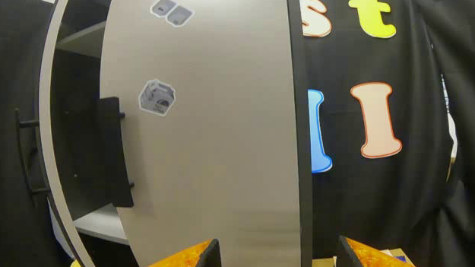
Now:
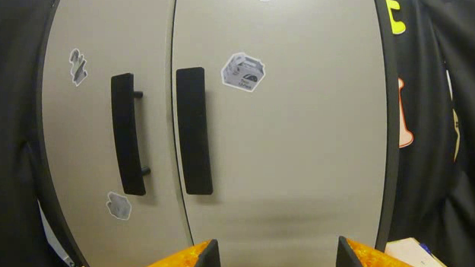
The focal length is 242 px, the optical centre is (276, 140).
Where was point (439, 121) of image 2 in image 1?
[433, 127]
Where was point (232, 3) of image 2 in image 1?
[149, 31]
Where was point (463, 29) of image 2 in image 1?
[455, 27]
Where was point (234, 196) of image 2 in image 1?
[158, 205]
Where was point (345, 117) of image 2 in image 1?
[249, 135]
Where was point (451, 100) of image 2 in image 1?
[446, 104]
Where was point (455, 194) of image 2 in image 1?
[450, 203]
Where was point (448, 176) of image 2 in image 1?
[442, 185]
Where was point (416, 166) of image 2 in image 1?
[407, 175]
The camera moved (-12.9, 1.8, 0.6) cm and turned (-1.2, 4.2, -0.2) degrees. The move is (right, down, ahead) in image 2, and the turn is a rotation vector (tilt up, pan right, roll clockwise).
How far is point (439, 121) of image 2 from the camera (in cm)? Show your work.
In image 1: (433, 127)
Lens distortion: too large to triangulate
Depth ≈ 85.5 cm
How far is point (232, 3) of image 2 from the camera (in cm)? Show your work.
In image 1: (149, 31)
Lens distortion: too large to triangulate
Depth ≈ 23.7 cm
